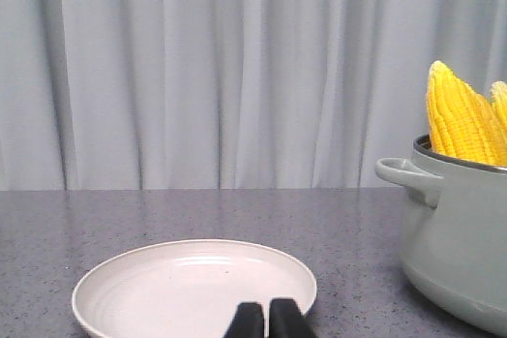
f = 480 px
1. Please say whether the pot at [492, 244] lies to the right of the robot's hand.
yes
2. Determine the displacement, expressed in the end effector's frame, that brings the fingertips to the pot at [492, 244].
right: 16.0 centimeters, then down: 7.1 centimeters, then forward: 19.9 centimeters
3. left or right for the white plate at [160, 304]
left
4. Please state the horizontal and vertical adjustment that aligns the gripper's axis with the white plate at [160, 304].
left: 8.2 centimeters, then down: 14.6 centimeters
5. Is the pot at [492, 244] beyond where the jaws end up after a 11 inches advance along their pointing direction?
no
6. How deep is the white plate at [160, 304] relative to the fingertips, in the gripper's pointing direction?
~24.4 centimeters
